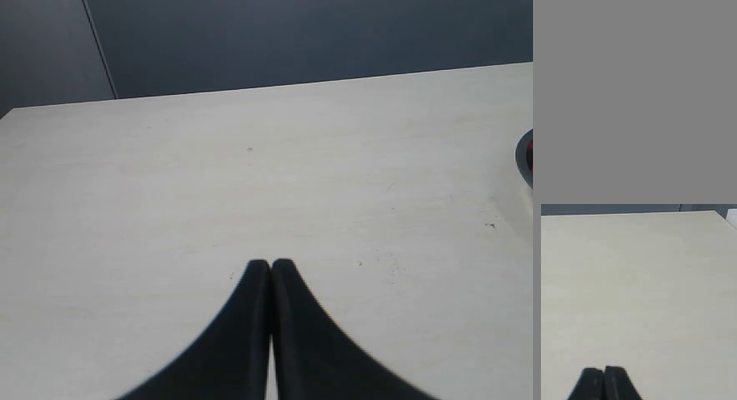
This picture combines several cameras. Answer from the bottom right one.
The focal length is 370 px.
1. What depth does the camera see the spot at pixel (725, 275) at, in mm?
~537 mm
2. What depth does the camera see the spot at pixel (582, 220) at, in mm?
~649 mm
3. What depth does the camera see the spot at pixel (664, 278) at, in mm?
~516 mm
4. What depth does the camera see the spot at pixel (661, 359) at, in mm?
~388 mm
